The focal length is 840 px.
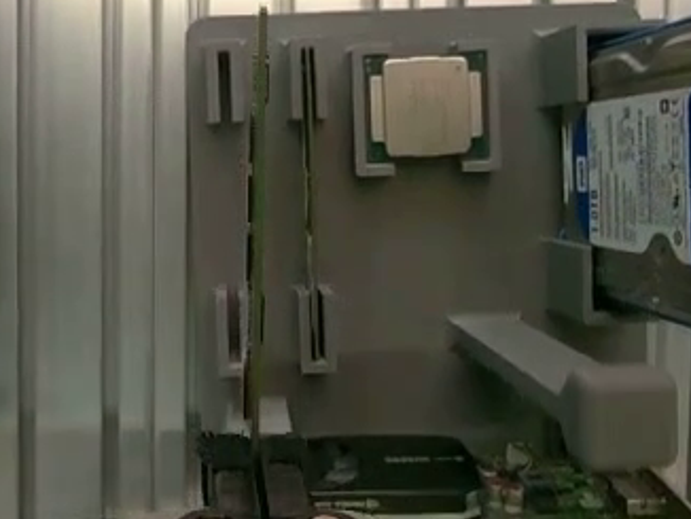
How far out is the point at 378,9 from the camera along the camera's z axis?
382 mm

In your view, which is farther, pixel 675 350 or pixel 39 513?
pixel 675 350

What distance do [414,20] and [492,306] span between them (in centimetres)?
13.7

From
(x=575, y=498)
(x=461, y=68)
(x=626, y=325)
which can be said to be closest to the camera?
(x=575, y=498)

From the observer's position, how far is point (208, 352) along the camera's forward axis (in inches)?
15.08

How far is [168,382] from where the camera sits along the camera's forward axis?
15.24 inches

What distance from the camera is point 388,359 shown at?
1.302 feet

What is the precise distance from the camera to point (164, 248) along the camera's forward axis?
0.38 meters

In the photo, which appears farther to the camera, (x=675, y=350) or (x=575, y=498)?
(x=675, y=350)

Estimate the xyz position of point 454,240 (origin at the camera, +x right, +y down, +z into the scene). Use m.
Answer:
(0.049, -0.009, 0.397)

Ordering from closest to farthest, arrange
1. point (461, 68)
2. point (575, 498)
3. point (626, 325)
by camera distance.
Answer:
point (575, 498) < point (461, 68) < point (626, 325)

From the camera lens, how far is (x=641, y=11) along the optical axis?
407mm

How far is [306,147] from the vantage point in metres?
0.37

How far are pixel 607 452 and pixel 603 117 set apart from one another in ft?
0.48

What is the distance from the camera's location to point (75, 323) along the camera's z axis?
0.38m

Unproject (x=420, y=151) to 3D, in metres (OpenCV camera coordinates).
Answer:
(0.032, -0.048, 0.376)

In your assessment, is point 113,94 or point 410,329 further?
point 410,329

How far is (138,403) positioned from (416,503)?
13.8cm

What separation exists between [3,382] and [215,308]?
107mm

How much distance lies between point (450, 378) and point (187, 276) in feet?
0.43

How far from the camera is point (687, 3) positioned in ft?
1.35

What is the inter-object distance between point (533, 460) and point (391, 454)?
63mm

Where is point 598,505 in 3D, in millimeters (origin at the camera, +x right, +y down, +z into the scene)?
(96, 94, 347)
